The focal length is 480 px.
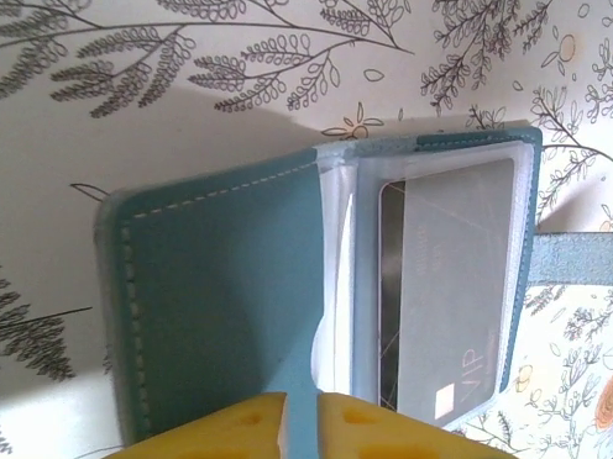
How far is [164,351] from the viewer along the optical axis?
80 mm

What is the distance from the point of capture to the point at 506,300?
16.7 cm

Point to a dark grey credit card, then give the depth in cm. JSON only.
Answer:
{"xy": [445, 286], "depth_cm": 14.3}

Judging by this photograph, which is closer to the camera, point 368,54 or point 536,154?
point 368,54

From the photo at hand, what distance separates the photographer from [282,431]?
0.08 m

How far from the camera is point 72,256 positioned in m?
0.10

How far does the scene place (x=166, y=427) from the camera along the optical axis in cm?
8.2

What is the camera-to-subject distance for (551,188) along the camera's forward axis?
185 millimetres

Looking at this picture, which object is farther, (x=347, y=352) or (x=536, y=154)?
(x=536, y=154)

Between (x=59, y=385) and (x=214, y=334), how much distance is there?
0.135ft

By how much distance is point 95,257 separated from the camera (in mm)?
99

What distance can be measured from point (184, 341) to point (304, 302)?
3.5cm

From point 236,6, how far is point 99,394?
0.298 ft

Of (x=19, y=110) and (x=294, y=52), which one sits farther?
(x=294, y=52)

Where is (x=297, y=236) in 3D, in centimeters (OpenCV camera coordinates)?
(-0.2, 0.2, 10.5)

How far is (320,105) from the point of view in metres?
0.12

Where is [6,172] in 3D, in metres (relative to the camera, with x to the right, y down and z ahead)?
(-0.055, -0.011, 0.087)

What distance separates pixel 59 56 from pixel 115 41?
0.42 inches
